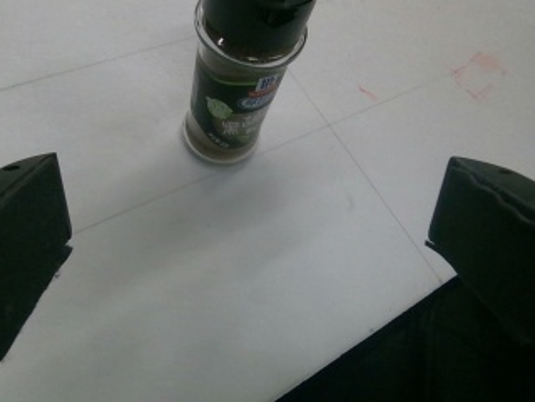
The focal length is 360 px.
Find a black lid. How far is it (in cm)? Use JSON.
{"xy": [259, 25], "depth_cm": 11.5}
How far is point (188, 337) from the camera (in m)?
0.15
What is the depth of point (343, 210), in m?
0.20
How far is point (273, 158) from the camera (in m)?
0.20
